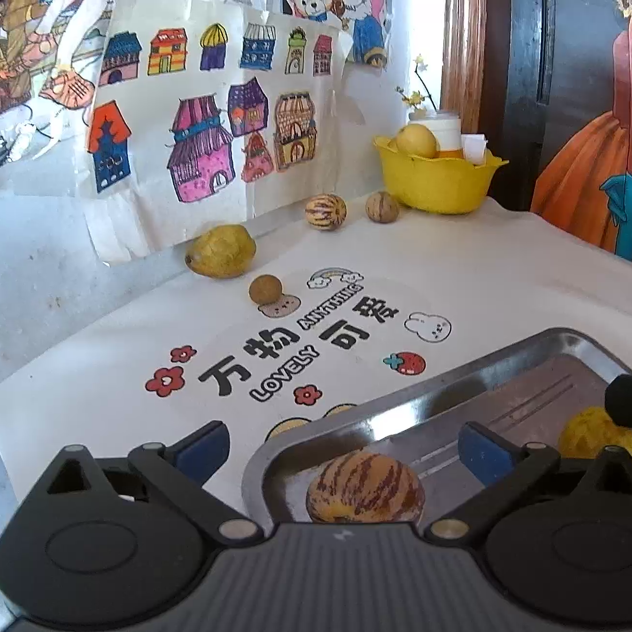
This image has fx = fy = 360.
First claim: the striped fruit located at column 360, row 485 is not nearer the camera than the small brown fruit located at column 382, row 207. Second claim: the small brown fruit located at column 382, row 207 is not nearer the camera than the striped fruit located at column 360, row 485. Which is mistaken, the first claim or the second claim?
A: the second claim
B: the first claim
B: the first claim
Which has less clearance from the photo's bottom edge, the small brown fruit located at column 382, row 207 or the striped fruit located at column 360, row 485?
A: the small brown fruit
B: the striped fruit
B: the striped fruit
Turned upside down by a half turn, would the image show the yellow bowl located at column 438, row 185 in its left half?
A: yes
B: no
A: yes
